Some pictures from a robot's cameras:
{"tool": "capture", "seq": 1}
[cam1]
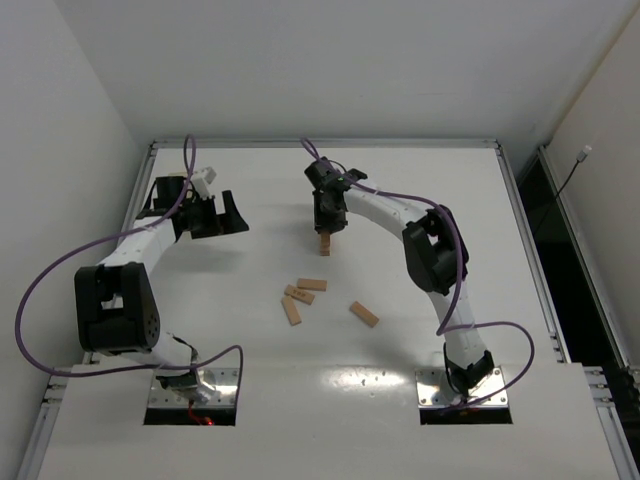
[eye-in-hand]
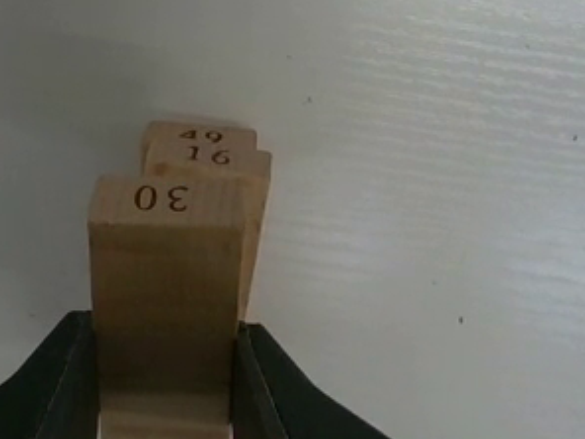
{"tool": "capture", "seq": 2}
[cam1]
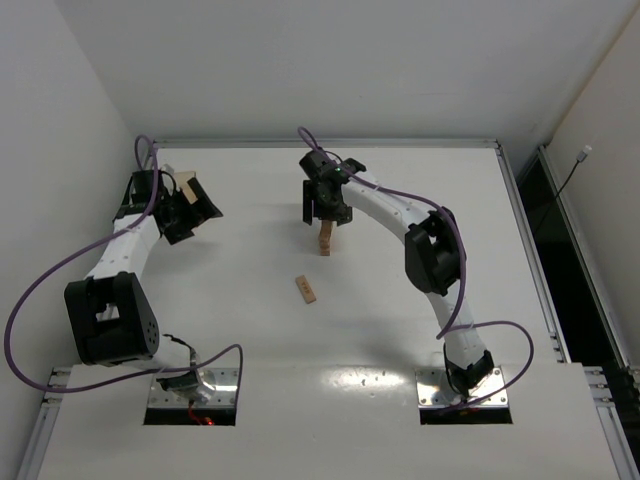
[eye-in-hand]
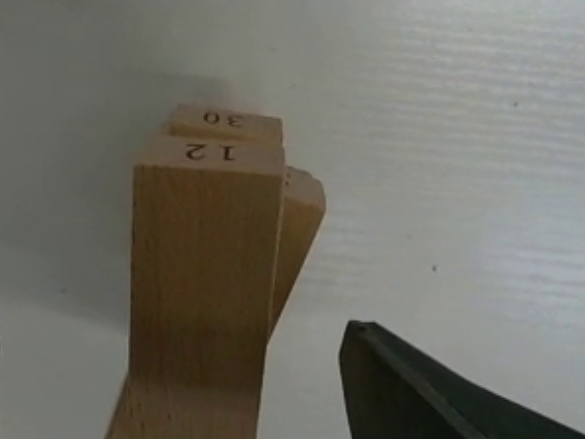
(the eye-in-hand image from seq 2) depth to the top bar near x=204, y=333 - 14 cm
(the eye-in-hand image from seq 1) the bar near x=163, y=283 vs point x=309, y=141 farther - point x=309, y=141
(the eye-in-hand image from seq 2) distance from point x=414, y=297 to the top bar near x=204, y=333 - 11 cm
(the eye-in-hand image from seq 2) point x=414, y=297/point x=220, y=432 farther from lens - point x=414, y=297
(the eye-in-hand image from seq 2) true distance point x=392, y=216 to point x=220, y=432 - 10 cm
